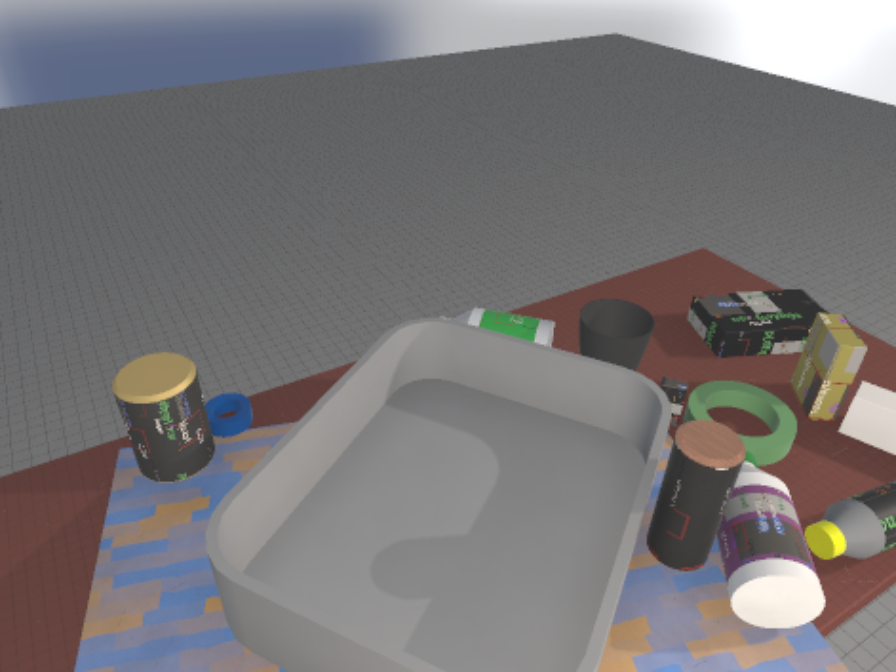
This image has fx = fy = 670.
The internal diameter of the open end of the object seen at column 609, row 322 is 8 cm.
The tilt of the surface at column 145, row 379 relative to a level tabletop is 0°.
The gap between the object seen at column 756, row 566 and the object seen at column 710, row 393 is 4 cm.
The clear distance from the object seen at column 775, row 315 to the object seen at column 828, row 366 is 6 cm.
